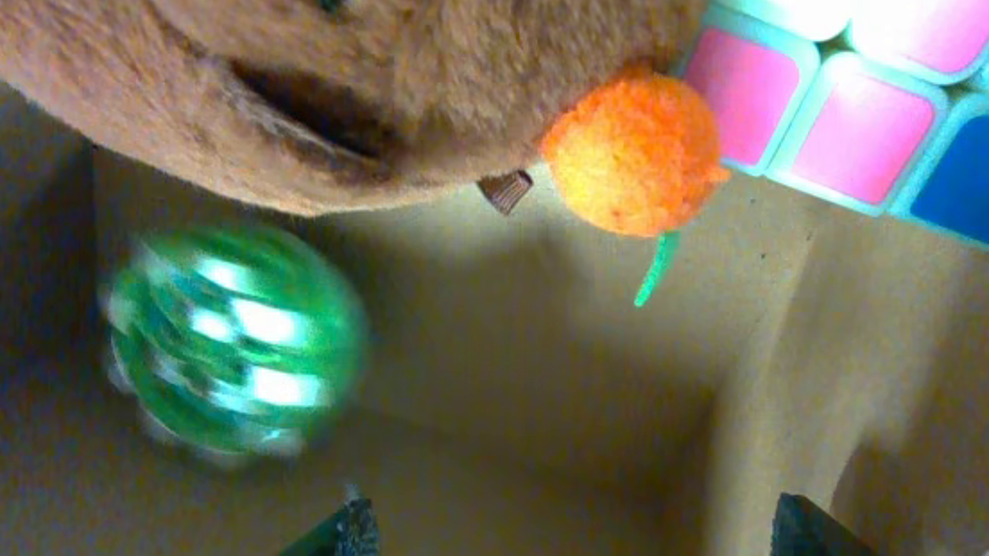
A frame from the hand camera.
Please work out how wide the cube at (871, 113) is. Answer in a sentence.
=> It's about 1.8 cm across.
How far is the brown plush toy from me, looking through this camera? Answer in a sentence.
=> It's roughly 7.0 cm from the lens.
